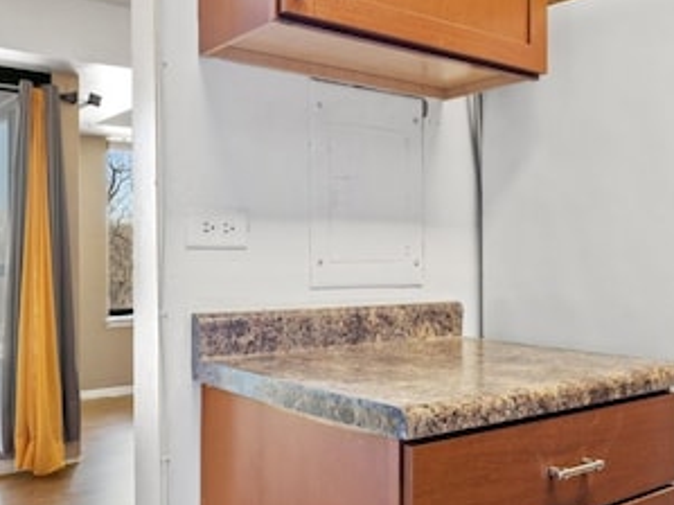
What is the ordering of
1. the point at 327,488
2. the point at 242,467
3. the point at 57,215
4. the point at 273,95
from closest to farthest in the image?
the point at 327,488, the point at 242,467, the point at 273,95, the point at 57,215

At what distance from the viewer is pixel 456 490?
3.29 feet

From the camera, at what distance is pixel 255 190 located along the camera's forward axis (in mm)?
1622

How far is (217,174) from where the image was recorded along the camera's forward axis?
1577 mm

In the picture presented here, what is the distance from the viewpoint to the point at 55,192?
4748 mm

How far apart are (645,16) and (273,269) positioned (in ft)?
2.92

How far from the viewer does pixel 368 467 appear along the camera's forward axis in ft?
3.36

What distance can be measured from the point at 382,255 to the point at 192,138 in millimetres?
487

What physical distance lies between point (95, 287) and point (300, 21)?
5789 mm

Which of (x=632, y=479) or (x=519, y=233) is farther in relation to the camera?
(x=519, y=233)

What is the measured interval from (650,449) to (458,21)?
83 centimetres

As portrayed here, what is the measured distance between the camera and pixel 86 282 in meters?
6.70

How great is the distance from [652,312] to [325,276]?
68 centimetres

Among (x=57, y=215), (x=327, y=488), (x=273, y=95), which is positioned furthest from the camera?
(x=57, y=215)

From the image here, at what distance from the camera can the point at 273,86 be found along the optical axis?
165 cm

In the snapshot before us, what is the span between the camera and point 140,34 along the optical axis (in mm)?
1579

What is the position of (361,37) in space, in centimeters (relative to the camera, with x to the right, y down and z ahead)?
(5, -37, 135)

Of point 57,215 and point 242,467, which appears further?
point 57,215

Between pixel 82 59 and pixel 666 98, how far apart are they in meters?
3.58

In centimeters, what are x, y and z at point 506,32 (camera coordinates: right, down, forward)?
(33, -43, 150)

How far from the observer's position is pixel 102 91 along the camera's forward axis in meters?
5.08

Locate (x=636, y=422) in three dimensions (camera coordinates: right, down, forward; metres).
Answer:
(0.49, 0.28, 1.22)

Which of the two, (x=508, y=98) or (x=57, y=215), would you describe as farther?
(x=57, y=215)
